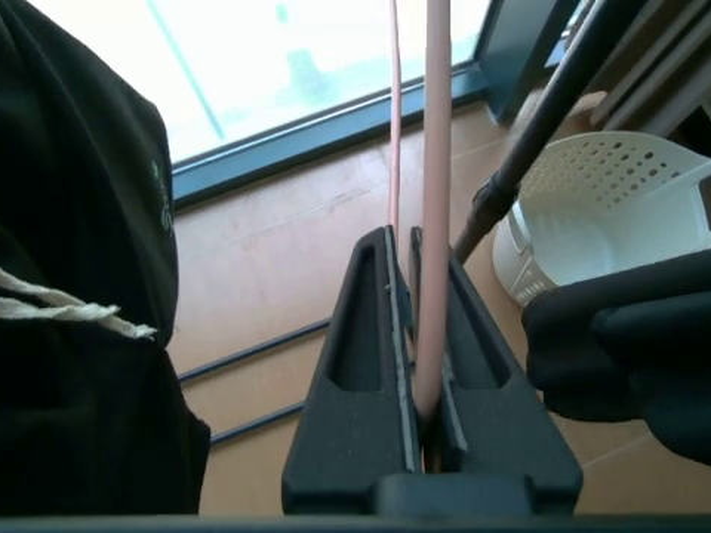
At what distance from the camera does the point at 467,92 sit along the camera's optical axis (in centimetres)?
136.9

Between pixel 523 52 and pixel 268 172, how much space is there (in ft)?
2.341

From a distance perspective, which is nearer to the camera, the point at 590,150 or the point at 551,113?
the point at 551,113

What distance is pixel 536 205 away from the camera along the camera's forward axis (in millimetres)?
1255

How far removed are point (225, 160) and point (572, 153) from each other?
0.874 meters

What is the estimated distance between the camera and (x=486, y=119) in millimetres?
1410

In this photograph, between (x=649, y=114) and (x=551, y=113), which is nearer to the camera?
(x=551, y=113)

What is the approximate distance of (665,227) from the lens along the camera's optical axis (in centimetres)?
109.3

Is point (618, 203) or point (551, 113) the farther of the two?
point (618, 203)

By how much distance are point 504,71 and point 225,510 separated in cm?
127.6

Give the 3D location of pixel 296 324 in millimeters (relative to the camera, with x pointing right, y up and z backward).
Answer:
(-146, -147, -1227)

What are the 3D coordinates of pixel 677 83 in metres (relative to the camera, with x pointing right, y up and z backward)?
(0.757, 0.430, -1.105)

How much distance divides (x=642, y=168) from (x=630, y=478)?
728 mm

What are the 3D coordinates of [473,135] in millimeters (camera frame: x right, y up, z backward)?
(344, 383, -1398)

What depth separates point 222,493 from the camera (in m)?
1.118

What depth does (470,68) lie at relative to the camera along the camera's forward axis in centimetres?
138.5

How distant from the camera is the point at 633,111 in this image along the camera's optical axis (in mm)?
1232

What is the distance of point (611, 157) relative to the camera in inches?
42.92

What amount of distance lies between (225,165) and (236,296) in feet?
1.179

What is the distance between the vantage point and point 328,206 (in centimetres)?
132.1

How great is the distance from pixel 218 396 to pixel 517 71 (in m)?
1.094
